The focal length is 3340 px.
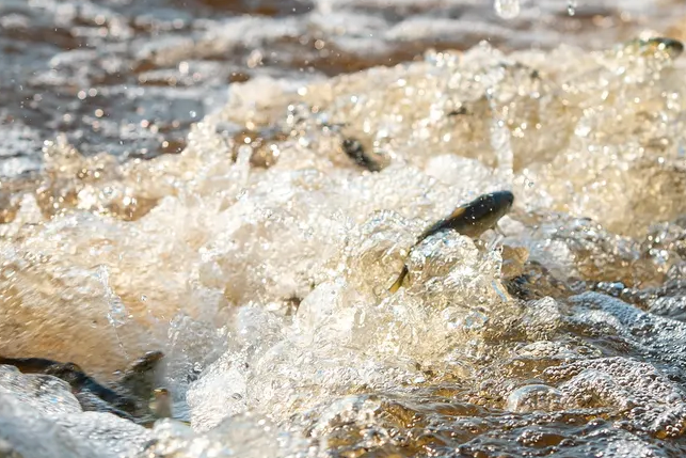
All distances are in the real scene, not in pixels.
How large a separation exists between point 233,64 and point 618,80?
217 cm

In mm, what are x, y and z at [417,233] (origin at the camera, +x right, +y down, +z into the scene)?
(178, 10, 7939)

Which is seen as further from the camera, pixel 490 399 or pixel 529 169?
pixel 529 169

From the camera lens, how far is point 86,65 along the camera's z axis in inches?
467

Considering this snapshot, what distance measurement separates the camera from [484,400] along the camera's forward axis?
6819 mm

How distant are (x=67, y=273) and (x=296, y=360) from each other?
72 cm

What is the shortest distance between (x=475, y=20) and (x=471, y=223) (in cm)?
520

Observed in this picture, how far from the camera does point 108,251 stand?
806cm

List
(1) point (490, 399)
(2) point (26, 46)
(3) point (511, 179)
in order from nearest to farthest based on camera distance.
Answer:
(1) point (490, 399) → (3) point (511, 179) → (2) point (26, 46)

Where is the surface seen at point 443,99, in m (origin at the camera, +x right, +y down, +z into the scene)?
(0.31, -0.39, 10.18)

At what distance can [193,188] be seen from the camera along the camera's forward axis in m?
9.00

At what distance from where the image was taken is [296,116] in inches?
417

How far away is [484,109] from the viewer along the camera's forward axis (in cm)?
1003

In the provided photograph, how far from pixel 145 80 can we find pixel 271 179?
9.54 ft

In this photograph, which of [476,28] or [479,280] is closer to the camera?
[479,280]

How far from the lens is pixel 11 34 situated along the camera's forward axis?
40.7 ft

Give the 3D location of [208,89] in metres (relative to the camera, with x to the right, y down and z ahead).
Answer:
(-0.46, -0.48, 11.47)

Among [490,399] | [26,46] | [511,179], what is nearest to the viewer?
[490,399]

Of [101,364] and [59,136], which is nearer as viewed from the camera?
[101,364]

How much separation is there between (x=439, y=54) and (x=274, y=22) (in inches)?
67.2

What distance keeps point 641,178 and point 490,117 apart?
806 millimetres

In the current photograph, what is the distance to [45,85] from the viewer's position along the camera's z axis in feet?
37.5

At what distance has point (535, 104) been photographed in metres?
10.1
